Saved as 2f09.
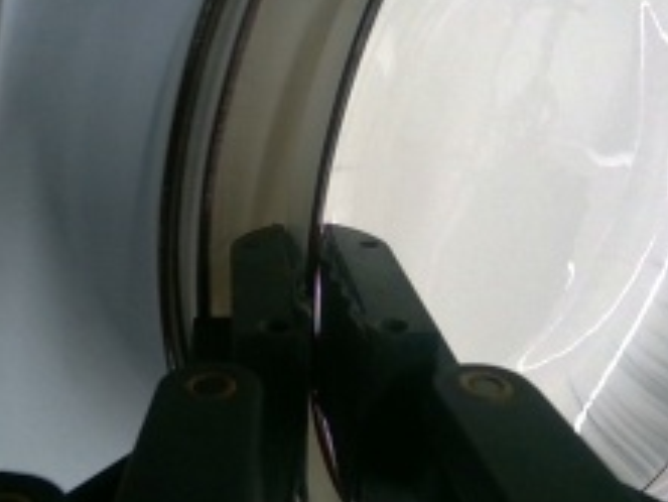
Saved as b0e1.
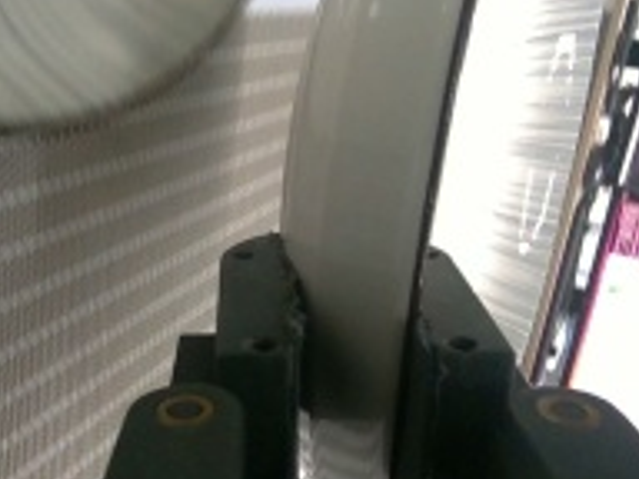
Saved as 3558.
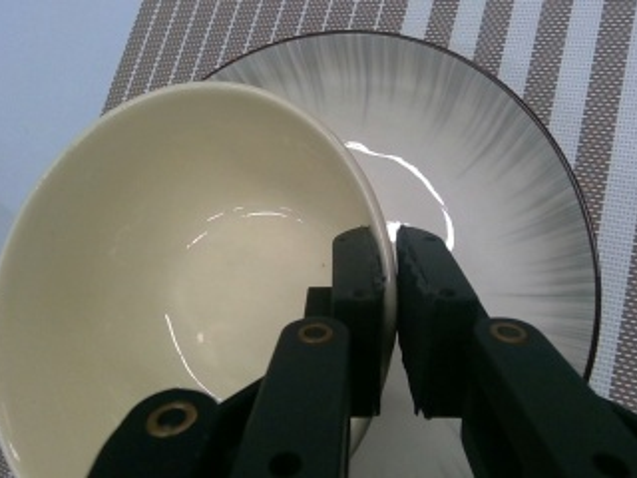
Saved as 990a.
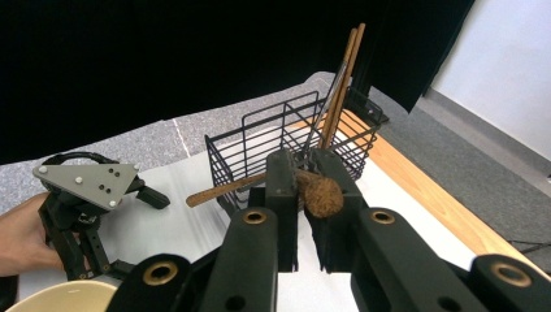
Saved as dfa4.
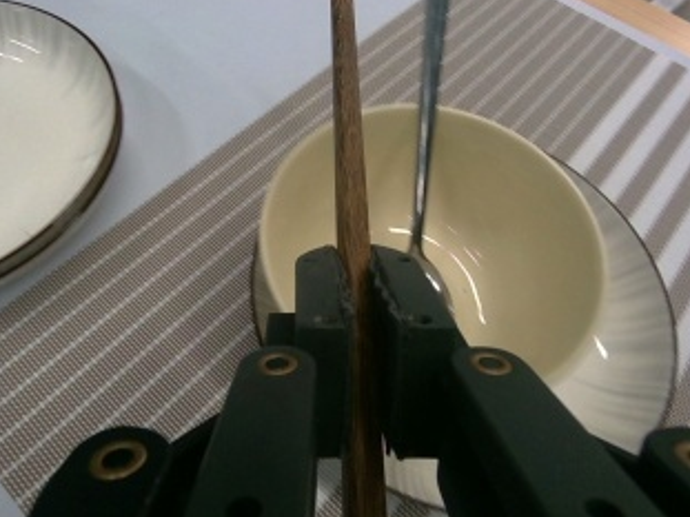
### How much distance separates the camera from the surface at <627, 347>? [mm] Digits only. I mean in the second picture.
1904

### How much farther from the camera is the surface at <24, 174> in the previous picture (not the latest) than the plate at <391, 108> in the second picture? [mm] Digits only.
1152

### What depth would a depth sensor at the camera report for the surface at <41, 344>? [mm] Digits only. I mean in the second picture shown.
181

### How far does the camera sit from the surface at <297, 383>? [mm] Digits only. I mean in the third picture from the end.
61

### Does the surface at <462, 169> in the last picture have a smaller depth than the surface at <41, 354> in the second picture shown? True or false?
False.

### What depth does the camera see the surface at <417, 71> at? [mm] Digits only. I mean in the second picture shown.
81

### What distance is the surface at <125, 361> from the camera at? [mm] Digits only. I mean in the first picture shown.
131

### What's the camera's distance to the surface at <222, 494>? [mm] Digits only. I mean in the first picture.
55

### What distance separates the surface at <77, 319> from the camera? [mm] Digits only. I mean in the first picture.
126

